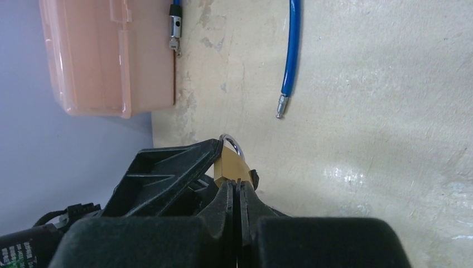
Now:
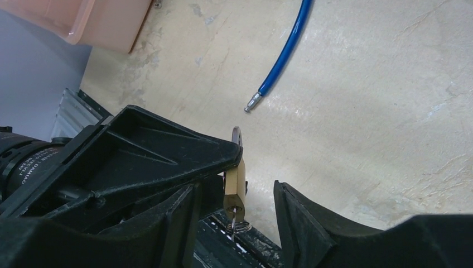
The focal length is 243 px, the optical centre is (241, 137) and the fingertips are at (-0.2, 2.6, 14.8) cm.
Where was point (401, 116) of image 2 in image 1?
[461, 51]
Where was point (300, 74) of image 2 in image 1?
[316, 57]
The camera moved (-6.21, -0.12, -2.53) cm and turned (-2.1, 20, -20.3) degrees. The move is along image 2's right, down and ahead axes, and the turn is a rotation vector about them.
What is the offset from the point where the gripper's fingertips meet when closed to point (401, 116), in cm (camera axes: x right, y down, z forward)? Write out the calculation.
Match in image 1: (461, 51)
Lens distortion: small
Corrected for the turn = (461, 51) rotated by (2.1, -20, 20.3) degrees = (355, 113)
Disparity in x = 355 - 401 = -46 px
Pixels from centre = 355 - 241 = 114 px
Depth = (focal length × move right - pixels from centre × move ahead) / disparity = (243 × (-6.21) - 114 × (-2.53)) / (-46) = (-1509.03 - (-288.42)) / (-46) = -1220.61 / (-46) = 26.5 cm
Right of the camera ≈ 17.7 cm
Down from the camera ≈ -2.2 cm
Offset = (right, down, depth) - fingertips = (17.7, -2.2, 26.5) - (-0.2, 2.6, 14.8) = (17.9, -4.8, 11.7) cm
Between the fingers? no
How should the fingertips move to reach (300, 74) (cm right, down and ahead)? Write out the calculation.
Match in image 1: (316, 57)
Lens distortion: small
Corrected for the turn = (316, 57) rotated by (2.1, -20, 20.3) degrees = (254, 67)
Disparity in x = 254 - 300 = -46 px
Pixels from centre = 254 - 241 = 13 px
Depth = (focal length × move right - pixels from centre × move ahead) / disparity = (243 × (-6.21) - 13 × (-2.53)) / (-46) = (-1509.03 - (-32.89)) / (-46) = -1476.14 / (-46) = 32.1 cm
Right of the camera = (x - centre x) × depth / focal length = (300 - 241) × 32.1 / 243 = 7.8 cm
Down from the camera = (y - centre y) × depth / focal length = (74 - 137) × 32.1 / 243 = -8.3 cm
Offset = (right, down, depth) - fingertips = (7.8, -8.3, 32.1) - (-0.2, 2.6, 14.8) = (8.0, -10.9, 17.3) cm
Between the fingers? no
